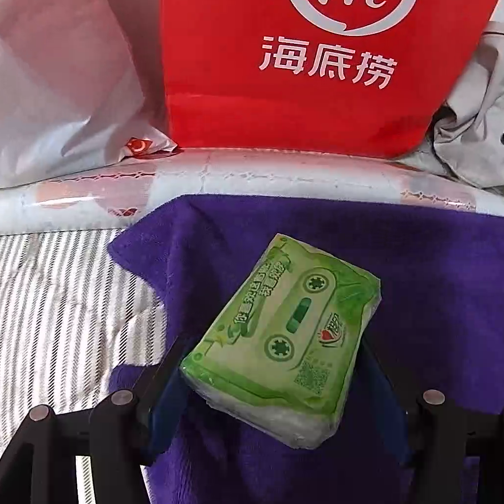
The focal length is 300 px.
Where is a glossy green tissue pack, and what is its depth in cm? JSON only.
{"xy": [282, 332], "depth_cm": 9.9}
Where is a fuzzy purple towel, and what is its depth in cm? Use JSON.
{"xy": [430, 273], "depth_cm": 20.3}
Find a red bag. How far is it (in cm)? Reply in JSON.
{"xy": [331, 32], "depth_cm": 15.0}
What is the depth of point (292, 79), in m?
0.18
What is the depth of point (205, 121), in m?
0.21
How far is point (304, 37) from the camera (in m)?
0.15
